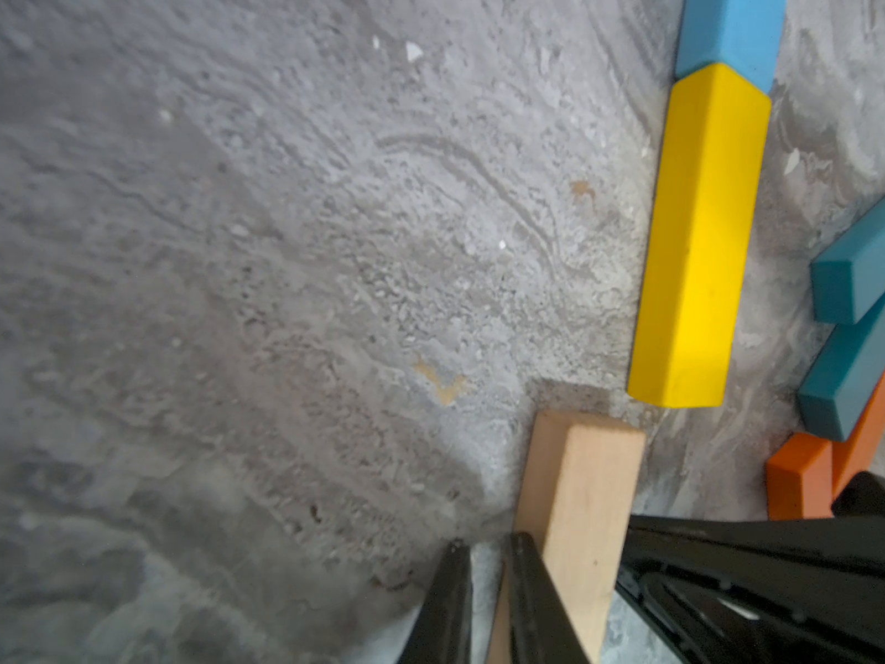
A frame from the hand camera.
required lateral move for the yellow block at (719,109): right
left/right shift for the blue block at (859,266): right: 15.8 cm
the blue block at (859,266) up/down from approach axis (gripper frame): up: 4.3 cm
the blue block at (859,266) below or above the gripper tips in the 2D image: above
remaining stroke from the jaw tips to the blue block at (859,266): 9.3 cm
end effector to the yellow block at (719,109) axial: 5.4 cm
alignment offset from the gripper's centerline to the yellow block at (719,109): right: 6.2 cm, up: 9.5 cm
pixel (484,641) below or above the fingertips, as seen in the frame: below
